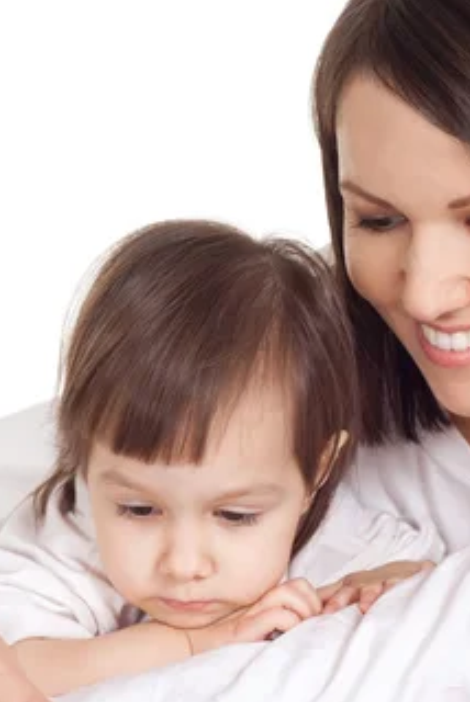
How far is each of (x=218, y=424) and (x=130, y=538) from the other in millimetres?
167

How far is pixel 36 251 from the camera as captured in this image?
4521mm

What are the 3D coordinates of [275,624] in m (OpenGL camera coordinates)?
(0.04, -0.30, -2.37)

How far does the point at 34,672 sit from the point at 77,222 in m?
2.21

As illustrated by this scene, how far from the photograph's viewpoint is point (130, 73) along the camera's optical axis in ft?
15.0

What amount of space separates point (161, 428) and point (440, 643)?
1.34 feet

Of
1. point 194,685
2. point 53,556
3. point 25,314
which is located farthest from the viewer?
point 25,314

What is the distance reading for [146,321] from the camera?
2.41 metres

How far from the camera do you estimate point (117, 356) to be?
7.88 ft

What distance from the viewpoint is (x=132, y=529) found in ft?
7.87

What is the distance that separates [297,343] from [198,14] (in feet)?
7.39

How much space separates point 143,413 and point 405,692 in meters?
0.45

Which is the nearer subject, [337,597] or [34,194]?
[337,597]

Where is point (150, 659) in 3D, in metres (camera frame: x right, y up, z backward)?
(-0.09, -0.35, -2.42)

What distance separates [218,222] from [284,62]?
2.02 m

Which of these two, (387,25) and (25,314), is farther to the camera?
(25,314)

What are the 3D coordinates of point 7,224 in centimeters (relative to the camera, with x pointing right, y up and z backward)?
(-48, 26, -454)

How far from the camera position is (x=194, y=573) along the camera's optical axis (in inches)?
93.5

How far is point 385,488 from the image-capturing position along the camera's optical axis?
291 cm

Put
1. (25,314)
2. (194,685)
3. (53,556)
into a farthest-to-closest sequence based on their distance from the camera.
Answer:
(25,314) → (53,556) → (194,685)

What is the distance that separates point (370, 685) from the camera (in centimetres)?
211

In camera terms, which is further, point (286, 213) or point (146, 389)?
point (286, 213)

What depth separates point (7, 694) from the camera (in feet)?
6.59
